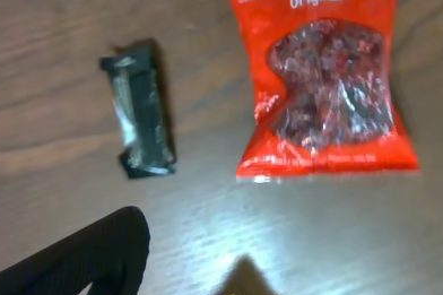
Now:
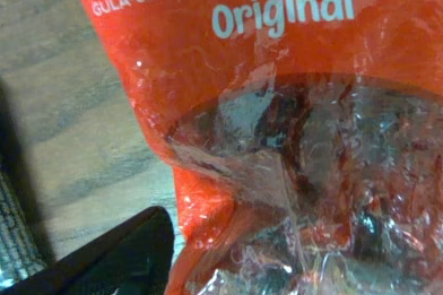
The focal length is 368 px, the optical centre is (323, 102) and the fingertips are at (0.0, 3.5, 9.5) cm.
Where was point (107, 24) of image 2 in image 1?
[245, 6]
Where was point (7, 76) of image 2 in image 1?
[164, 44]
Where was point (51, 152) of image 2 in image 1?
[183, 85]
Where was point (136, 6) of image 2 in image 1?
out of view
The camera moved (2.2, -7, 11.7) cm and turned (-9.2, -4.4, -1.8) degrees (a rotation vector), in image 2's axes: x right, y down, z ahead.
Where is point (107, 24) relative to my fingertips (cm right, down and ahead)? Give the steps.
In image 1: (245, 6)
Lens distortion: small
Without the rotation = (245, 6) rotated by (9.2, 4.4, 1.8) degrees = (275, -61)
Shift in x = 275 - 107 = 168 px
Pixels from centre = 275 - 323 = -48 px
Depth = (focal length * move right - pixels from centre * move ahead) / shift = (368 * 2.2 - (-48) * 11.7) / 168 = (809.6 - (-561.6)) / 168 = 1371.2 / 168 = 8.2 cm
Right of the camera = (x - centre x) * depth / focal length = (107 - 323) * 8.2 / 368 = -4.8 cm
Down from the camera = (y - centre y) * depth / focal length = (24 - 102) * 8.2 / 368 = -1.7 cm
Offset = (right, down, depth) - fingertips = (-4.8, -1.7, 8.2) - (0.0, 3.5, 9.5) = (-4.8, -5.2, -1.3) cm
Between the fingers? no
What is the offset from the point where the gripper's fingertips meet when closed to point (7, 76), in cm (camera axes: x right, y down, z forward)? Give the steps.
In image 1: (164, 44)
Lens distortion: small
Without the rotation = (164, 44) rotated by (9.2, 4.4, 1.8) degrees = (194, -21)
Shift in x = 194 - 7 = 187 px
Pixels from centre = 194 - 323 = -129 px
Depth = (focal length * move right - pixels from centre * move ahead) / shift = (368 * 2.2 - (-129) * 11.7) / 187 = (809.6 - (-1509.3)) / 187 = 2318.9 / 187 = 12.4 cm
Right of the camera ~ -10.8 cm
Down from the camera ~ -0.9 cm
Offset = (right, down, depth) - fingertips = (-10.8, -0.9, 12.4) - (0.0, 3.5, 9.5) = (-10.8, -4.4, 2.9) cm
Between the fingers? no
